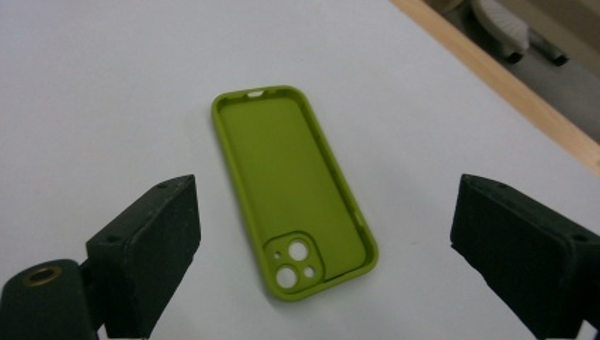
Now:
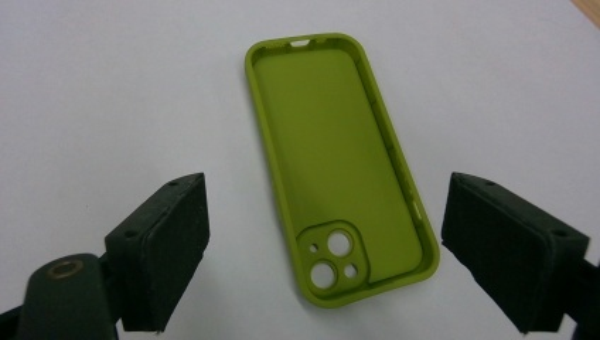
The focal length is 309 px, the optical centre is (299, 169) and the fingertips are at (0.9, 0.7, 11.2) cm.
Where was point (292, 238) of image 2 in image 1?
[259, 248]
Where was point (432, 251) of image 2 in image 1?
[372, 250]
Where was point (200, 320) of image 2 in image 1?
[179, 326]
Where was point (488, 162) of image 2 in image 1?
[413, 180]
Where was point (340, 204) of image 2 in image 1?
[297, 218]
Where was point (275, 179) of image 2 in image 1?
[242, 201]
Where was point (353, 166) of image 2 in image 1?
[304, 187]
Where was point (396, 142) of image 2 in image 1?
[338, 167]
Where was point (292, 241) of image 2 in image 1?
[259, 250]
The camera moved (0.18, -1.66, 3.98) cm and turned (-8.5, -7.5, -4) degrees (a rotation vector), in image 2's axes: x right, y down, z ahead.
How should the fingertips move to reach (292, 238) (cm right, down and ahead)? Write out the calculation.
Same point in image 1: (259, 248)
Lens distortion: small
Corrected for the turn = (259, 248) rotated by (8.5, 7.5, 4) degrees = (297, 199)
Disparity in y = 199 - 238 = -39 px
Pixels from centre = 199 - 169 = 30 px
Depth = (focal length * move down - pixels from centre * move ahead) / disparity = (309 * (-1.66) - 30 * 3.98) / (-39) = (-512.94 - 119.4) / (-39) = -632.34 / (-39) = 16.2 cm
Right of the camera = (x - centre x) * depth / focal length = (292 - 299) * 16.2 / 309 = -0.4 cm
Down from the camera = (y - centre y) * depth / focal length = (238 - 169) * 16.2 / 309 = 3.6 cm
Offset = (right, down, depth) - fingertips = (-0.4, 3.6, 16.2) - (0.9, 0.7, 11.2) = (-1.3, 2.9, 5.0) cm
Between the fingers? no
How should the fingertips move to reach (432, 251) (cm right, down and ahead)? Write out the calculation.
Same point in image 1: (372, 250)
Lens distortion: small
Corrected for the turn = (372, 250) rotated by (8.5, 7.5, 4) degrees = (409, 211)
Disparity in y = 211 - 251 = -40 px
Pixels from centre = 211 - 169 = 42 px
Depth = (focal length * move down - pixels from centre * move ahead) / disparity = (309 * (-1.66) - 42 * 3.98) / (-40) = (-512.94 - 167.16) / (-40) = -680.1 / (-40) = 17.0 cm
Right of the camera = (x - centre x) * depth / focal length = (432 - 299) * 17.0 / 309 = 7.3 cm
Down from the camera = (y - centre y) * depth / focal length = (251 - 169) * 17.0 / 309 = 4.5 cm
Offset = (right, down, depth) - fingertips = (7.3, 4.5, 17.0) - (0.9, 0.7, 11.2) = (6.4, 3.8, 5.8) cm
Between the fingers? no
